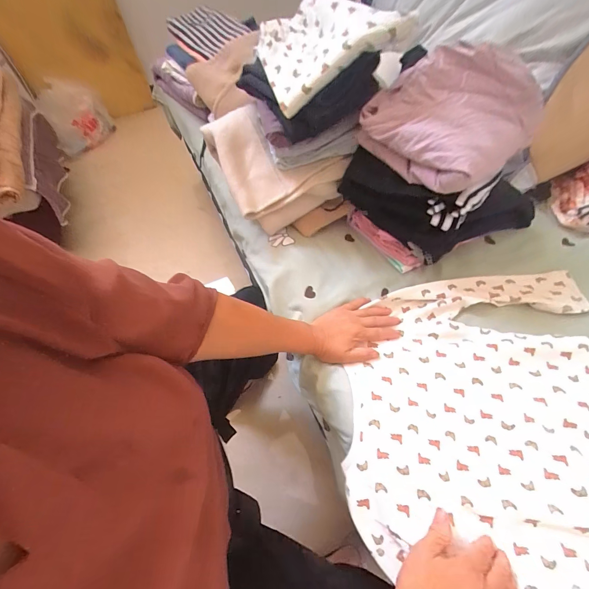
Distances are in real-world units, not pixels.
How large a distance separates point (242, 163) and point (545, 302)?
0.628m

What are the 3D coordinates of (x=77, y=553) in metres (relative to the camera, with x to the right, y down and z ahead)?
(-0.119, 0.142, 0.155)

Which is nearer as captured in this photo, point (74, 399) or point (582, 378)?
point (74, 399)

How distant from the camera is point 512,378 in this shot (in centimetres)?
47.9

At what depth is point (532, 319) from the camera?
20.89 inches

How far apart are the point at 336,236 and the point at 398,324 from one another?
9.02 inches

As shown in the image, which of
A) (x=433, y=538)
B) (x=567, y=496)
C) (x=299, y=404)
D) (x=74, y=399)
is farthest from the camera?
(x=299, y=404)

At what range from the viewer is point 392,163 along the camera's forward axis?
0.500 metres

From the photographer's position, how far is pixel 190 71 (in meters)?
0.833

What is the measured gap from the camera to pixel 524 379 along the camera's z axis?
477 mm

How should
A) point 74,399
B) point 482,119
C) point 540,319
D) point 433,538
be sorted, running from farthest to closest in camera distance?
point 540,319 → point 482,119 → point 433,538 → point 74,399

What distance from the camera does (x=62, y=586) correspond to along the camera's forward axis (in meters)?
0.143

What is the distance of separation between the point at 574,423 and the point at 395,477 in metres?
0.284

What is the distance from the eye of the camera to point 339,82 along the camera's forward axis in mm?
458

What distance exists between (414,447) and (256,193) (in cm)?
51.3

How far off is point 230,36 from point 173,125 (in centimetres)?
60.9

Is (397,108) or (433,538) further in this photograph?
(397,108)

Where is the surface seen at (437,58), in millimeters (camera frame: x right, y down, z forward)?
(216, -357, 456)

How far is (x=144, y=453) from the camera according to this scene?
22.3 centimetres

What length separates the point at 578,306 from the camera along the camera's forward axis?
54.4 cm

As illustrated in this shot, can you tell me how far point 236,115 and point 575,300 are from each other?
74.5 cm

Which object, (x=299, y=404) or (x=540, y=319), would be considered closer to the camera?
(x=540, y=319)

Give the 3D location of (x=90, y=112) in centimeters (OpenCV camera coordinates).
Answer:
(-135.9, -121.3, 192.8)
